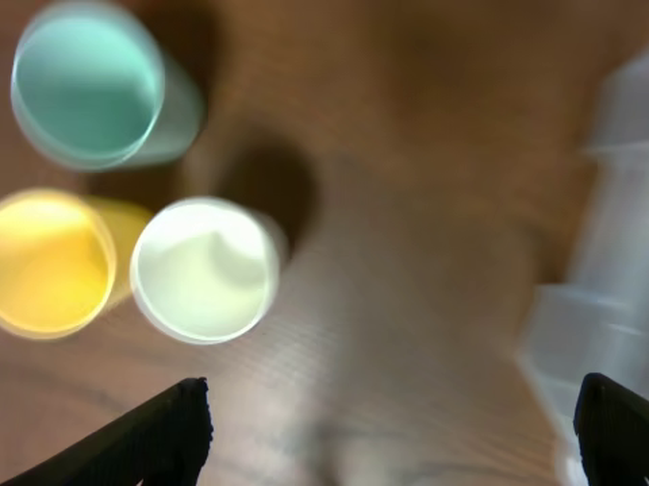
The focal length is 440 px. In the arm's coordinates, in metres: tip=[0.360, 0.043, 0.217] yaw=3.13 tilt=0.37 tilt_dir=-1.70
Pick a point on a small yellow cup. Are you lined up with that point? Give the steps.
Small yellow cup: pixel (54, 238)
Going straight down, the gripper lands at: (368, 262)
Offset right in the image ≈ -0.203 m
Offset up in the image ≈ 0.019 m
Image right, in the arm's axes = (cos(yaw), sin(yaw)) = (cos(3.13), sin(3.13)) = (-1.000, 0.012)
Image up, in the arm's axes = (-sin(yaw), cos(yaw)) = (-0.012, -1.000)
Move = offset right * image right + offset up * image up = -0.203 * (-1.000, 0.012) + 0.019 * (-0.012, -1.000) = (0.203, -0.021) m
New position = tip + move = (0.360, 0.043) + (0.203, -0.021) = (0.563, 0.022) m
Distance to move = sqrt(0.203^2 + (-0.021)^2) = 0.204 m
Lined up (within 0.02 m)? 0.204 >= 0.02, so no
